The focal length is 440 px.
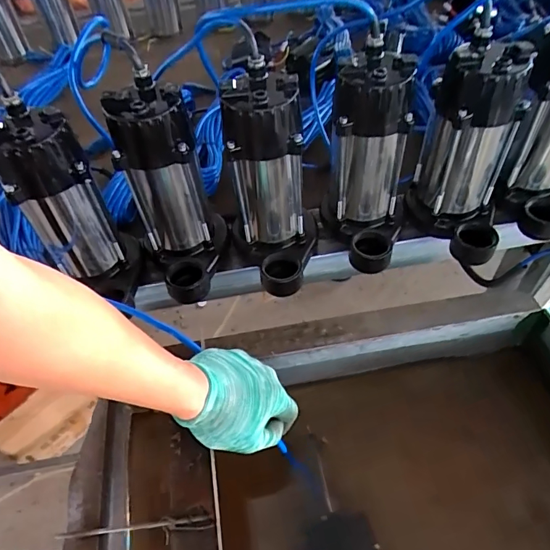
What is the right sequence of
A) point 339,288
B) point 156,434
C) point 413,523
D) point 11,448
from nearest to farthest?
point 413,523 → point 156,434 → point 11,448 → point 339,288

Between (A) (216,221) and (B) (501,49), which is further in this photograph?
(A) (216,221)

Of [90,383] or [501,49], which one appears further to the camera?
[501,49]

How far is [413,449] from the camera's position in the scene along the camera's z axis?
0.60 meters

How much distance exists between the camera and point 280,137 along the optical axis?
50.1 cm

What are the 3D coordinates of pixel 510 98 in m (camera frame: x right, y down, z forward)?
(0.264, -0.197, 0.503)

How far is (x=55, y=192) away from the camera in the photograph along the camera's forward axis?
19.33 inches

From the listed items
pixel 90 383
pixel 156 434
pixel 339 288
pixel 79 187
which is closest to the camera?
pixel 90 383

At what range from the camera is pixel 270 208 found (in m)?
0.62

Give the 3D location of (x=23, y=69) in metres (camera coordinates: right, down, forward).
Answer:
(-0.695, -0.567, 1.226)

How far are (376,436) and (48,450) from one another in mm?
1051

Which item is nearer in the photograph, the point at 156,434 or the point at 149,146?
the point at 149,146

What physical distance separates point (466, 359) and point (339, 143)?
352mm

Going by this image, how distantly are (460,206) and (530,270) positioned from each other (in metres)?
0.27

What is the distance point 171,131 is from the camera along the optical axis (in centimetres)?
50.5

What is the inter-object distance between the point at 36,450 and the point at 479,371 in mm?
1169

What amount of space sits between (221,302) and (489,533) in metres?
1.23

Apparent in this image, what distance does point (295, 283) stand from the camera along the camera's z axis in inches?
22.86

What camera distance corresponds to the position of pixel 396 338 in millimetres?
568

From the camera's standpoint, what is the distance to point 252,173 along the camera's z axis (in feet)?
1.79

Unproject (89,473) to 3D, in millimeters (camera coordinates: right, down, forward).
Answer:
(-196, 210, 460)

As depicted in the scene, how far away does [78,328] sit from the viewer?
29.3 centimetres

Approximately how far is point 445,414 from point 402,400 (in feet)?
0.20
